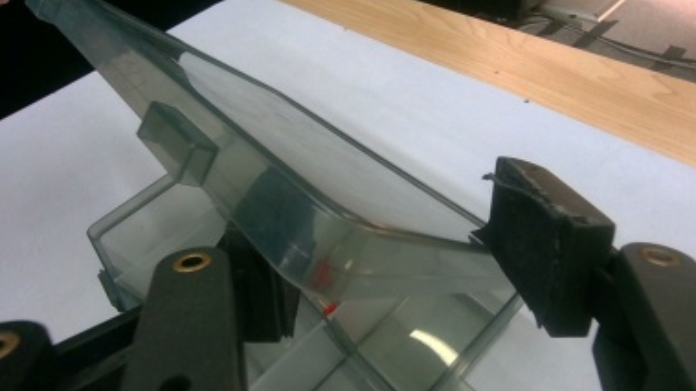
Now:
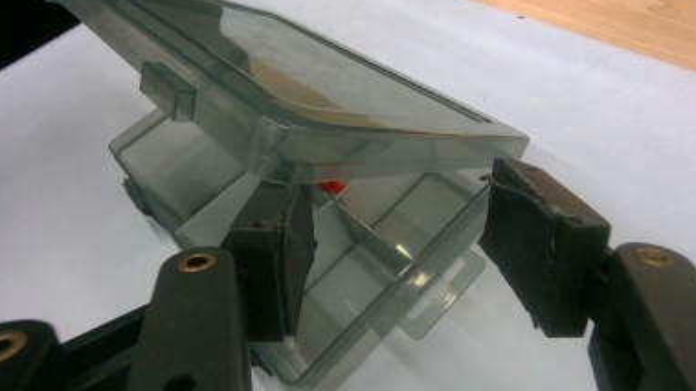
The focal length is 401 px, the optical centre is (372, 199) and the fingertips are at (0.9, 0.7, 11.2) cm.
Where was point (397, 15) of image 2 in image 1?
[399, 91]
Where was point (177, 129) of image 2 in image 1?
[162, 211]
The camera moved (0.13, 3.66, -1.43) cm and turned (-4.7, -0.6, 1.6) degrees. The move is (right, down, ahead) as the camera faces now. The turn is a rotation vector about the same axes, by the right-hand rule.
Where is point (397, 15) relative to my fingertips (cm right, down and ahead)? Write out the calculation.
Same point in image 1: (399, 91)
Lens distortion: small
With the camera's turn undone = (399, 91) rotated by (4.7, 0.6, -1.6) degrees = (400, 54)
Parallax in y = 54 - 15 = 39 px
Pixels from centre = 54 - 199 = -145 px
Depth = (focal length * move down - pixels from centre * move ahead) / parallax = (401 * 3.66 - (-145) * (-1.43)) / 39 = (1467.66 - 207.35) / 39 = 1260.31 / 39 = 32.3 cm
Right of the camera ~ 2.1 cm
Down from the camera ~ -15.0 cm
Offset = (right, down, depth) - fingertips = (2.1, -15.0, 32.3) - (0.9, 0.7, 11.2) = (1.2, -15.7, 21.1) cm
Between the fingers? no
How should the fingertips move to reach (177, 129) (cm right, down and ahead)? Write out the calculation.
Same point in image 1: (162, 211)
Lens distortion: small
With the camera's turn undone = (162, 211) rotated by (4.7, 0.6, -1.6) degrees = (167, 184)
Parallax in y = 184 - 129 = 55 px
Pixels from centre = 184 - 199 = -15 px
Depth = (focal length * move down - pixels from centre * move ahead) / parallax = (401 * 3.66 - (-15) * (-1.43)) / 55 = (1467.66 - 21.45) / 55 = 1446.21 / 55 = 26.3 cm
Right of the camera = (x - centre x) * depth / focal length = (177 - 372) * 26.3 / 401 = -12.8 cm
Down from the camera = (y - centre y) * depth / focal length = (129 - 199) * 26.3 / 401 = -4.6 cm
Offset = (right, down, depth) - fingertips = (-12.8, -4.6, 26.3) - (0.9, 0.7, 11.2) = (-13.7, -5.3, 15.1) cm
Between the fingers? no
